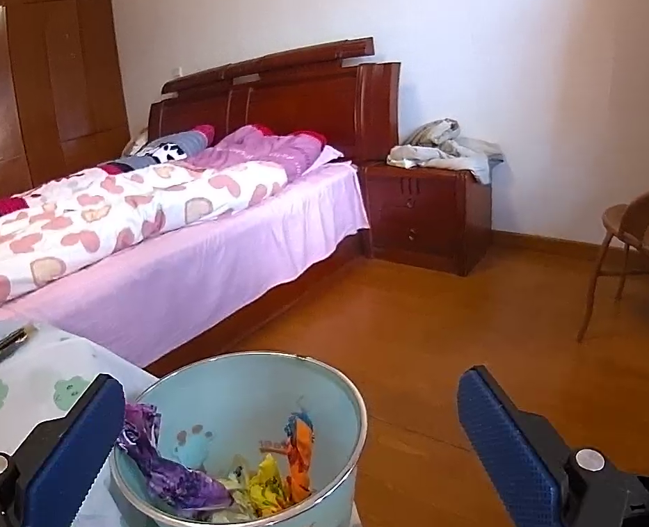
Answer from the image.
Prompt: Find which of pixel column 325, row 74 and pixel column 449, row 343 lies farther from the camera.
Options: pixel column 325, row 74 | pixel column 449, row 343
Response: pixel column 325, row 74

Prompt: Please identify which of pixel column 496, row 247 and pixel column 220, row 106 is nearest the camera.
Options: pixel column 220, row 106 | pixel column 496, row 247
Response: pixel column 496, row 247

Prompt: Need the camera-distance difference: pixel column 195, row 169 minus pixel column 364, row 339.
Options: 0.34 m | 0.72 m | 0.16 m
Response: 0.34 m

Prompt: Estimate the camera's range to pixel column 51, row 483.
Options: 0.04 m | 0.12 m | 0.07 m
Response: 0.07 m

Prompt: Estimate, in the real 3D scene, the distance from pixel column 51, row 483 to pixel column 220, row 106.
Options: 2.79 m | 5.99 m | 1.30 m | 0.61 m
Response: 2.79 m

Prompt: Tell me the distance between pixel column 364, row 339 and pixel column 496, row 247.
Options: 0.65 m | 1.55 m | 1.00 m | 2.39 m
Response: 1.00 m

